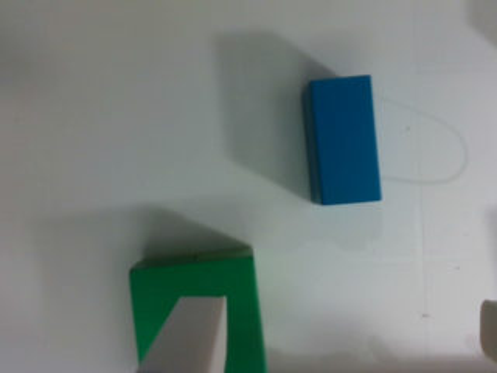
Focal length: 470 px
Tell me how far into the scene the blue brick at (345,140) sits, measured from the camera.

Roughly 22 centimeters from the viewpoint.

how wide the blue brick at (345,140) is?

Just about 3 centimeters.

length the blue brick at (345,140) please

Somewhere around 6 centimeters.

